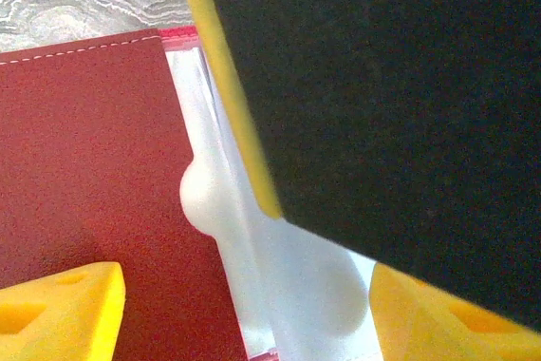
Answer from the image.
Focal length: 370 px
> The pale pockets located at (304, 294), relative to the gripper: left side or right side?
Right.
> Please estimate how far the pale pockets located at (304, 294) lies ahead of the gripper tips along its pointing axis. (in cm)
0.7 cm or so.
